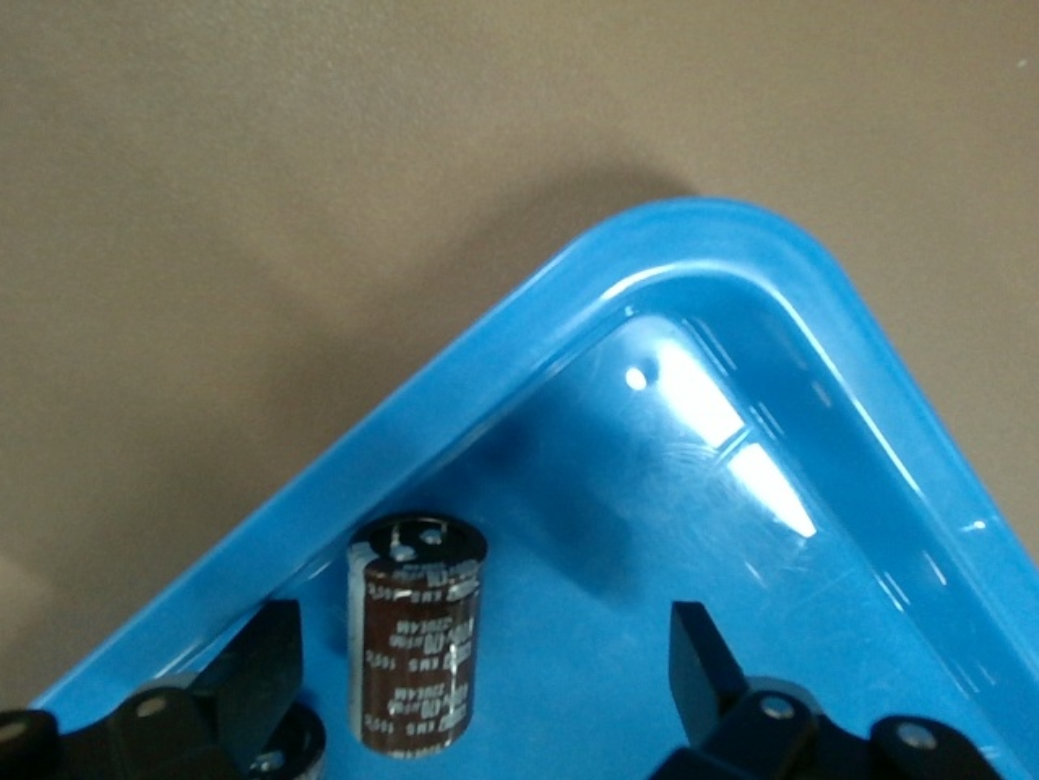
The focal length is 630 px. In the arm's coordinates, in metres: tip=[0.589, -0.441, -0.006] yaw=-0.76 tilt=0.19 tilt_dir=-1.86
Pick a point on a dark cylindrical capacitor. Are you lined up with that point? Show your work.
Dark cylindrical capacitor: at (416, 564)
Spot straight below the gripper: (485, 635)
Gap right in the picture: about -0.013 m
Gap up in the picture: about 0.036 m
Picture right, in the arm's axes = (cos(yaw), sin(yaw)) = (cos(-0.76), sin(-0.76)) = (0.725, -0.689)
Picture up, in the arm's axes = (-sin(yaw), cos(yaw)) = (0.689, 0.725)
Move = gap right * picture right + gap up * picture up = -0.013 * (0.725, -0.689) + 0.036 * (0.689, 0.725) = (0.015, 0.035) m
Goal = tip + move = (0.589, -0.441) + (0.015, 0.035) = (0.604, -0.406) m
Distance to move = sqrt(0.015^2 + 0.035^2) = 0.038 m
Lined up (within 0.02 m)? 0.038 >= 0.02, so no
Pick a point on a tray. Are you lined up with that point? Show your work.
Tray: at (684, 418)
Spot straight below the gripper: (485, 635)
Gap right in the picture: about 0.049 m
Gap up in the picture: about 0.059 m
Picture right, in the arm's axes = (cos(yaw), sin(yaw)) = (cos(-0.76), sin(-0.76)) = (0.725, -0.689)
Picture up, in the arm's axes = (-sin(yaw), cos(yaw)) = (0.689, 0.725)
Move = gap right * picture right + gap up * picture up = 0.049 * (0.725, -0.689) + 0.059 * (0.689, 0.725) = (0.076, 0.009) m
Goal = tip + move = (0.589, -0.441) + (0.076, 0.009) = (0.665, -0.432) m
Distance to move = sqrt(0.076^2 + 0.009^2) = 0.077 m
Lined up (within 0.02 m)? 0.077 >= 0.02, so no
